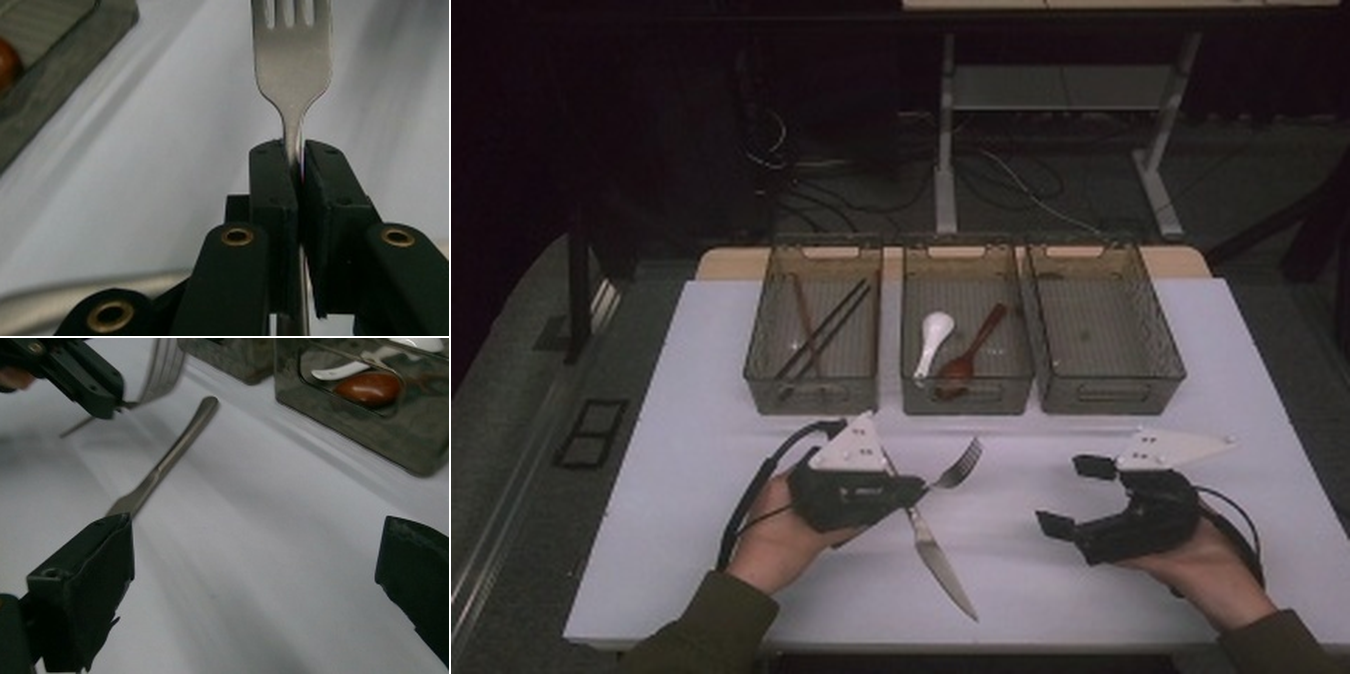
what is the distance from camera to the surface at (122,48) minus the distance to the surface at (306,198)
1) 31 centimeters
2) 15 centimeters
2
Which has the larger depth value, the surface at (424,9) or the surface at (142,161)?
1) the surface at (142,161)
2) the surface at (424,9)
2
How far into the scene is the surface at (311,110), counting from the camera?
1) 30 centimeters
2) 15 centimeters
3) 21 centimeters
3
